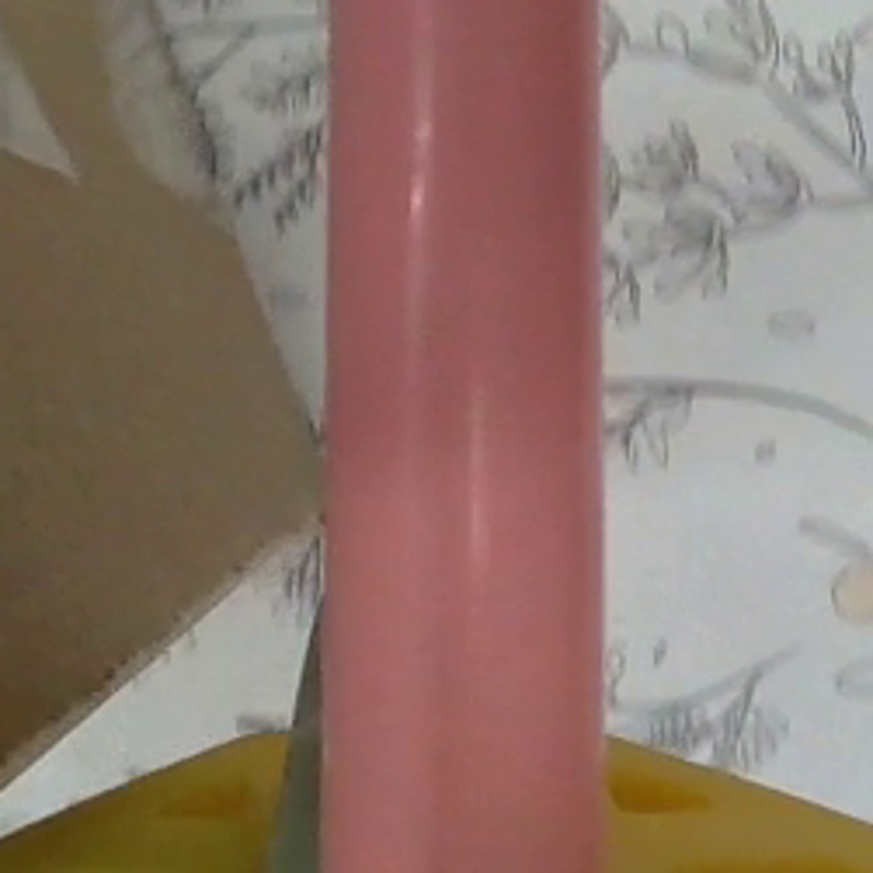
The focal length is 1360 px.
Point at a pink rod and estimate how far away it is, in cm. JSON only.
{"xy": [464, 801], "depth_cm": 6.0}
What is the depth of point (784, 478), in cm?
20.7
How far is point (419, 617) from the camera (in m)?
0.061
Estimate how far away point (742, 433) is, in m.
0.207
